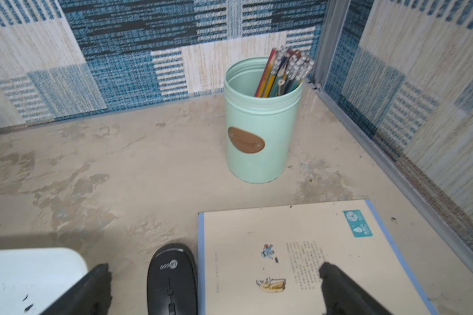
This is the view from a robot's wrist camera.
Check whether the mint-green pencil cup lies right of the TCP. (yes/no)
Answer: Yes
Check whether the black mouse lies right of the TCP. (yes/no)
Answer: No
How far ahead of your fingertips is the mint-green pencil cup, counting only the way the gripper faces? Report lengths in cm.
Answer: Roughly 20.7 cm ahead of the tips.
what is distance of the black mouse to the camera
Report lengths in cm.
Answer: 25.8 cm from the camera.
